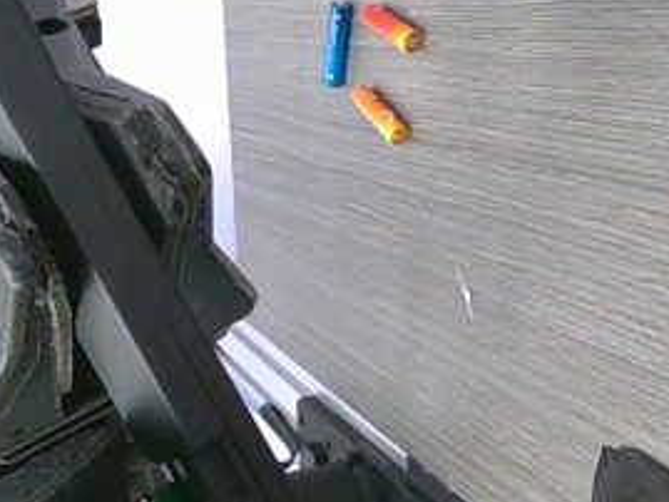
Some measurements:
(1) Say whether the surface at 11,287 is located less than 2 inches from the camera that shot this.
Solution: nope
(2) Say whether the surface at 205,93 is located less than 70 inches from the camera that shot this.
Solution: yep
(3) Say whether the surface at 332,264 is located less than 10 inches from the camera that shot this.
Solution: nope
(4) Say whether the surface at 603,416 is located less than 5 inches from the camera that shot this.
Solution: nope
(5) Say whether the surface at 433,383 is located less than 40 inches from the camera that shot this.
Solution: yep
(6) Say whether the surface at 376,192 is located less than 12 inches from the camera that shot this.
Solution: nope
